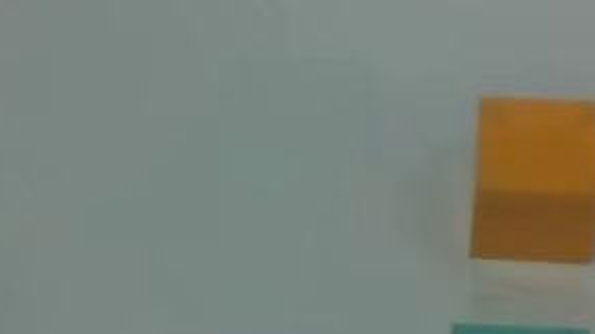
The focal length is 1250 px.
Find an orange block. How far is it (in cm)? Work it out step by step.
Pixel: (540, 182)
Edges: (536, 261), (544, 102)
Size in the image = sqrt((544 - 536)**2 + (261 - 102)**2) = 159 px
Real size ~ 5.4 cm
Depth = focal length * real size / size in the image = 1250 * 5.4 / 159 = 42.5 cm
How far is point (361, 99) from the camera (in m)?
0.488
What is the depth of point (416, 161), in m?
0.467
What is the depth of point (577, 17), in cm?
50.7
